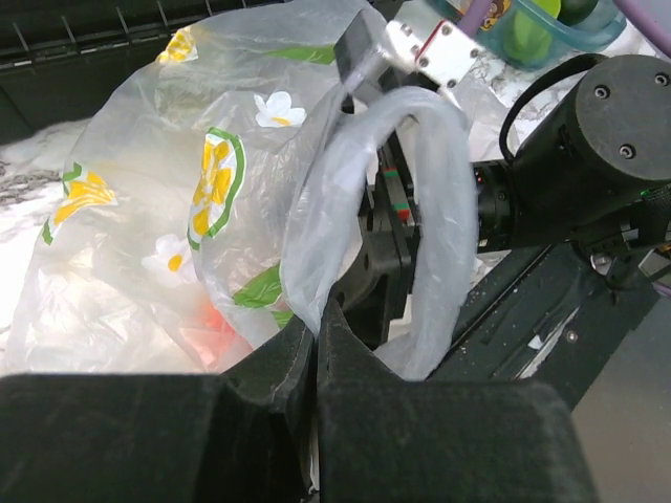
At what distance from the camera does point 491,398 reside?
0.032m

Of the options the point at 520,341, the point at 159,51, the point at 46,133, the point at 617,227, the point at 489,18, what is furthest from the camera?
the point at 489,18

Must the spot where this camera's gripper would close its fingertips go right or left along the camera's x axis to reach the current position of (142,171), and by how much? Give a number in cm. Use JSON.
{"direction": "left", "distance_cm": 13.4}

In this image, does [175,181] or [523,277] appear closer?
[175,181]

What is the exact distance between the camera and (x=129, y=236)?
0.295 metres

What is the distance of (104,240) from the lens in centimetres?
29.3

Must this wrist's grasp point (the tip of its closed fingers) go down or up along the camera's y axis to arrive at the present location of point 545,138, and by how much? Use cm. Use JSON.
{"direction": "up", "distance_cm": 7.1}

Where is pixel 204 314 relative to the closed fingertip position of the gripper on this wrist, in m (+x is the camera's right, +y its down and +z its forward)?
(-0.089, 0.023, 0.144)

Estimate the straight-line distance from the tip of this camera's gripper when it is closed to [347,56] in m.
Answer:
0.114

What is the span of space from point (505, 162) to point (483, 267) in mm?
197

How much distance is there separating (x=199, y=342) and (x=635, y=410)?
1.422 ft

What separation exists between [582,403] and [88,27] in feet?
1.671

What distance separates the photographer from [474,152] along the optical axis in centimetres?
44.3

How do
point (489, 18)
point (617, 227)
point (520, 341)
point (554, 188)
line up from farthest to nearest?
point (489, 18), point (520, 341), point (617, 227), point (554, 188)

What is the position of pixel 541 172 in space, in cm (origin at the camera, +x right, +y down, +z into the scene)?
(9.5, -3.9, 19.0)

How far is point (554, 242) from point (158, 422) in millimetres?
258

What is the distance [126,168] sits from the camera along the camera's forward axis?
0.290 metres

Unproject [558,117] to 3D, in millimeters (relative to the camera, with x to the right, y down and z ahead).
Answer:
(93, -59, 173)

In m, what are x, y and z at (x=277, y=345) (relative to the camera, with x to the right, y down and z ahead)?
(-0.015, 0.021, 0.099)

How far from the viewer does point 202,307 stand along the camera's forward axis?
293 mm

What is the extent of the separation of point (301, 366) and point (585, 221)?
0.177 m

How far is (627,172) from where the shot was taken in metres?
0.153

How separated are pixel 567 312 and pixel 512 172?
0.896 feet

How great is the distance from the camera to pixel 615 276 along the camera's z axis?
449 mm

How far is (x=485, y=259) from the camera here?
16.50 inches

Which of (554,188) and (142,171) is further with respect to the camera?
(142,171)
